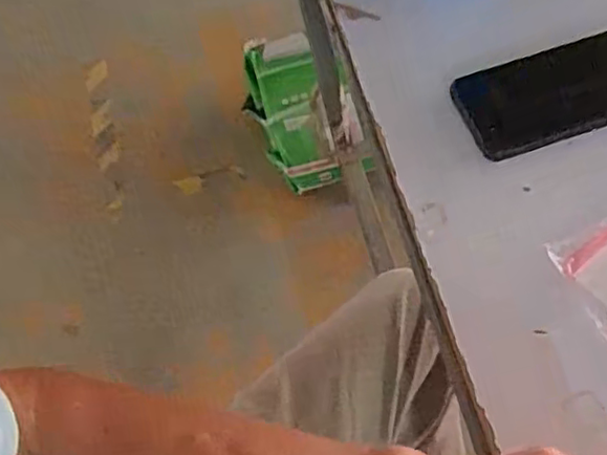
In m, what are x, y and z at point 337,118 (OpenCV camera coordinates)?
(0.066, -0.193, 1.256)

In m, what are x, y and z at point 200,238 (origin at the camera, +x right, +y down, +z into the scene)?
(-0.234, 0.033, 1.631)

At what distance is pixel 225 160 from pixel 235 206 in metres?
0.105

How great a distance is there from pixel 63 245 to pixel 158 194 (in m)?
0.265

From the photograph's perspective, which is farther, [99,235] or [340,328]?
[99,235]

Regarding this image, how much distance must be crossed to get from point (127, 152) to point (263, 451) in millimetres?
1446

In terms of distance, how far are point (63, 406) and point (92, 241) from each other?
1.385m

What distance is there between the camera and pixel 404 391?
0.588 meters

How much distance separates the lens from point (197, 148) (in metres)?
1.630

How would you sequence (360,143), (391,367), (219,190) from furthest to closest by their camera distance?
(219,190), (360,143), (391,367)

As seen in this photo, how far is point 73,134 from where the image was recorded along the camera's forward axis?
5.507ft

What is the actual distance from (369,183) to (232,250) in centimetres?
37.9

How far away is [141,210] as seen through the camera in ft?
5.551

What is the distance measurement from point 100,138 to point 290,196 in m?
0.543

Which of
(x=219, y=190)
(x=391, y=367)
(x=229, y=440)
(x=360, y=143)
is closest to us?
(x=229, y=440)

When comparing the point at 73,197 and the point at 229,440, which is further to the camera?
the point at 73,197

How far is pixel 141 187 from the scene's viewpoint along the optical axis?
5.538 ft

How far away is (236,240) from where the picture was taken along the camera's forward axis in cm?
156.3

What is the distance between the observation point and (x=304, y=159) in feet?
4.462

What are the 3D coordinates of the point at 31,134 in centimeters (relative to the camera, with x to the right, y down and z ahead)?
(-59.2, -19.4, 164.4)

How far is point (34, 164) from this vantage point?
1.652m

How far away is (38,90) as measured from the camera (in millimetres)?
1655
